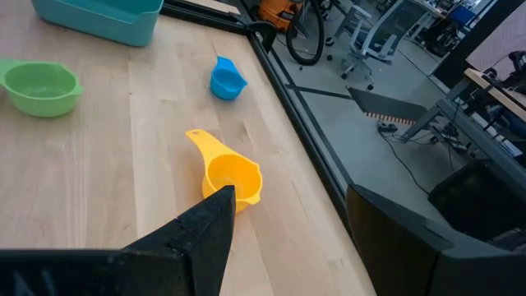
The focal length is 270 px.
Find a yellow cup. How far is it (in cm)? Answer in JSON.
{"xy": [231, 169], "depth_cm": 35.8}
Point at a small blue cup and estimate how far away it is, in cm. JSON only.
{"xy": [228, 83], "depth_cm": 51.2}
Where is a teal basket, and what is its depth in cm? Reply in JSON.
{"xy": [119, 20], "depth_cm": 44.9}
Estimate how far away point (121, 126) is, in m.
0.365
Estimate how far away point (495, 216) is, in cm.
201.7
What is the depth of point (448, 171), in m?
2.687
